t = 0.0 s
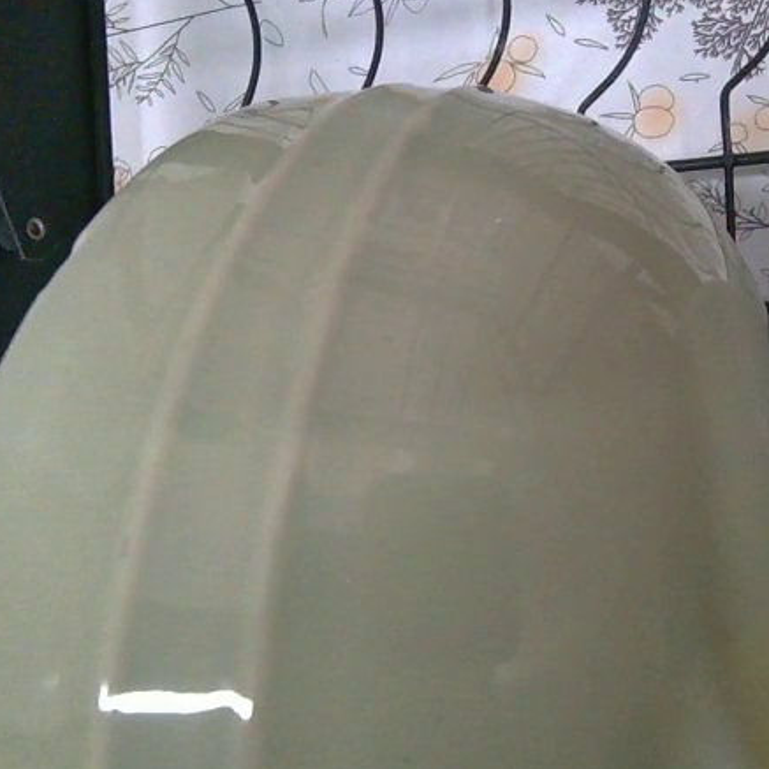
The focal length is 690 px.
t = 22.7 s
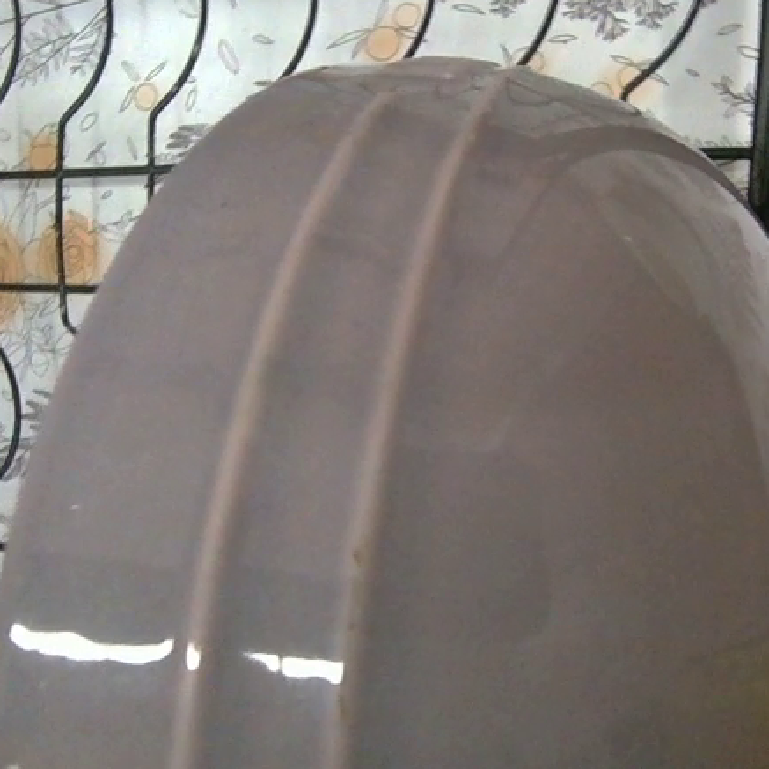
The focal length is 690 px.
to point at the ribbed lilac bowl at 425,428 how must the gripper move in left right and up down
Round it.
left 0 centimetres, up 4 centimetres
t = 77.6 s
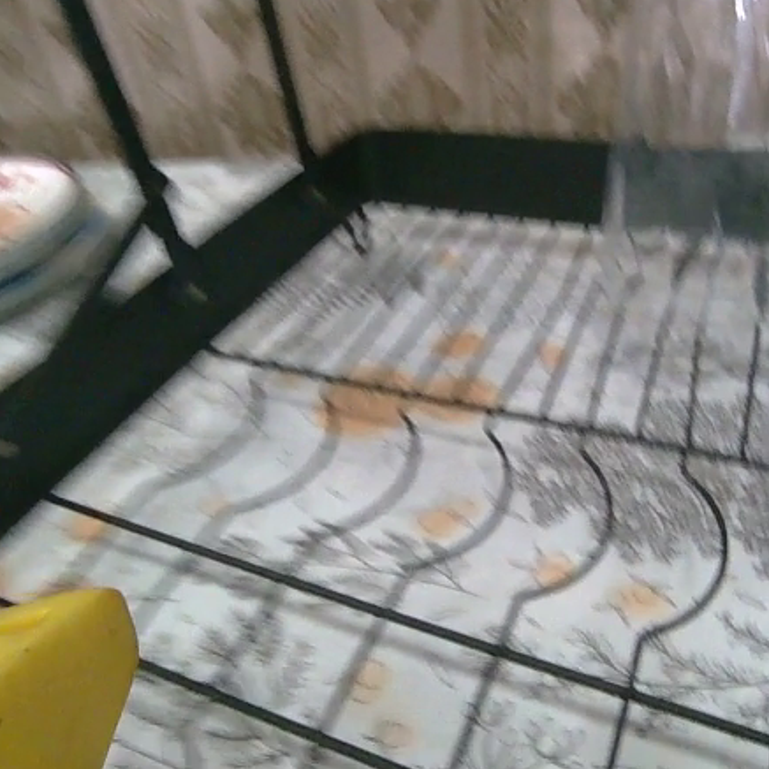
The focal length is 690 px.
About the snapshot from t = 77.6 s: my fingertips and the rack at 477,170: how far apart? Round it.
31 centimetres
